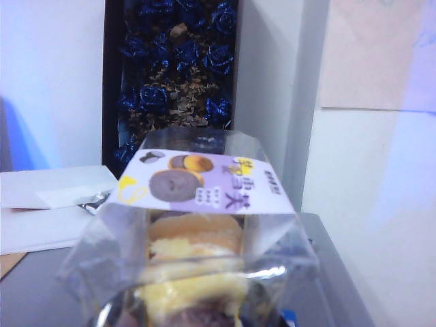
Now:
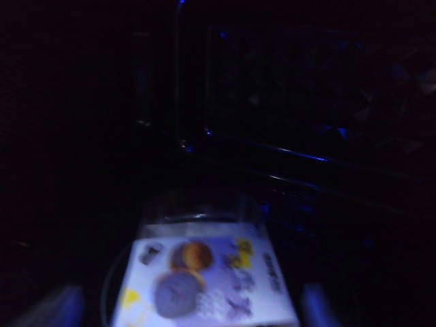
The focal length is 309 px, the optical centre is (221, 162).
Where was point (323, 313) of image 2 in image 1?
on the gripper
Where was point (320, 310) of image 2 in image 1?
on the gripper
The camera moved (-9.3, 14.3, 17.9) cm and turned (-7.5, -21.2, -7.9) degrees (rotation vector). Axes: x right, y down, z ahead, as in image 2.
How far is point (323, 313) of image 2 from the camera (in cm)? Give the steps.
In image 1: it moves with the camera, so can't triangulate
Depth ≈ 8.3 cm
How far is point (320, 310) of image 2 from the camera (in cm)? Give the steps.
In image 1: it moves with the camera, so can't triangulate
Depth ≈ 8.4 cm
